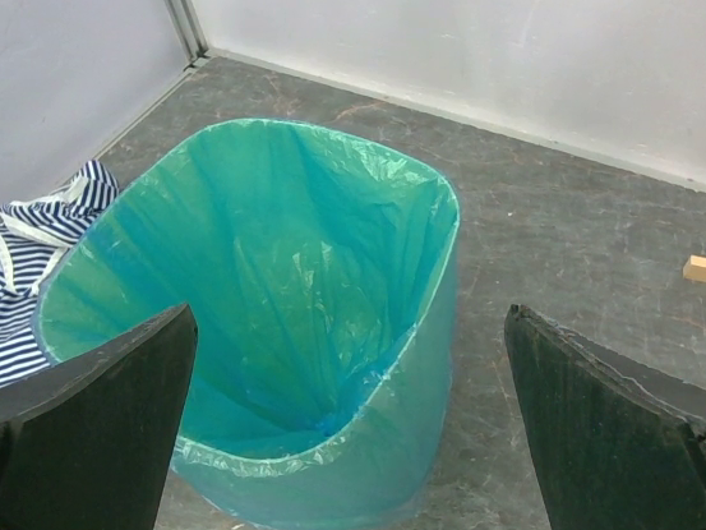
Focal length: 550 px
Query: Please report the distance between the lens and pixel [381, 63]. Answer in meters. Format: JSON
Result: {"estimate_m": 0.772}
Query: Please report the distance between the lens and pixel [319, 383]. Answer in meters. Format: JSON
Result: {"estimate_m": 0.492}
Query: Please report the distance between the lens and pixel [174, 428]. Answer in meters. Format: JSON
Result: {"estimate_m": 0.132}
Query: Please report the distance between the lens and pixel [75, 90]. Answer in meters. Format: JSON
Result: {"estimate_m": 0.808}
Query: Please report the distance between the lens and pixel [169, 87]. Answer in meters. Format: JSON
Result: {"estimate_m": 0.890}
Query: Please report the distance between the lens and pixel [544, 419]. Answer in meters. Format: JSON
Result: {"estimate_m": 0.120}
